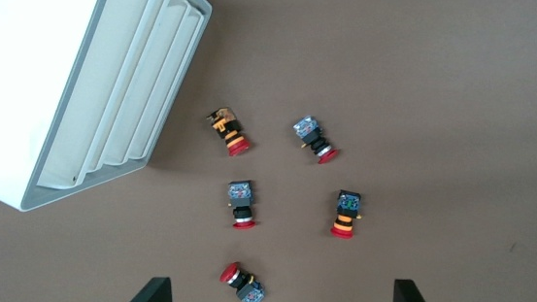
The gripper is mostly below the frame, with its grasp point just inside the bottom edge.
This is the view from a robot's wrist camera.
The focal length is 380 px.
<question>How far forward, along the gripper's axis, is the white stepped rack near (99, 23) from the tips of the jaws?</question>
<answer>roughly 19.7 centimeters</answer>
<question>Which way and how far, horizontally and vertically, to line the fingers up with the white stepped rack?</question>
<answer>left by 18.1 centimeters / up by 17.1 centimeters</answer>
